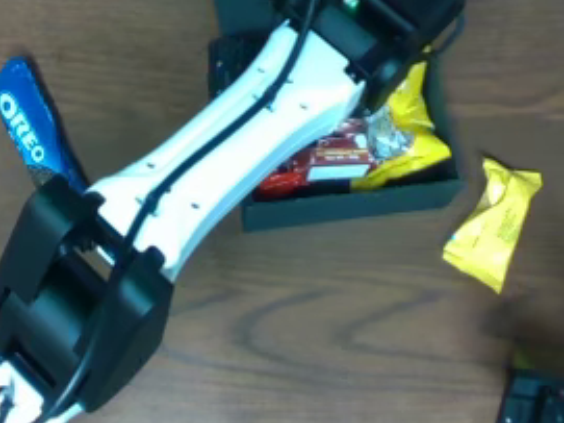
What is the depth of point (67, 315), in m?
0.537
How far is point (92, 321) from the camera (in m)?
0.501
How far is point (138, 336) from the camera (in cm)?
49.6
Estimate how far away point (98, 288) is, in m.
0.556
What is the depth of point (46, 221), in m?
0.498
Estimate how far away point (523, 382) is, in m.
0.706
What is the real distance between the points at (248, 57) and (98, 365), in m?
0.315
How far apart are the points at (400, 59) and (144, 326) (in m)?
0.231
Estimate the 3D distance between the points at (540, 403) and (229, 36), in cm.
36.3
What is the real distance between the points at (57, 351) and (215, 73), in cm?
30.1
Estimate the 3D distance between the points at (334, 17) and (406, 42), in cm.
4.6
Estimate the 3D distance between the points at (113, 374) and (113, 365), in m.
0.013
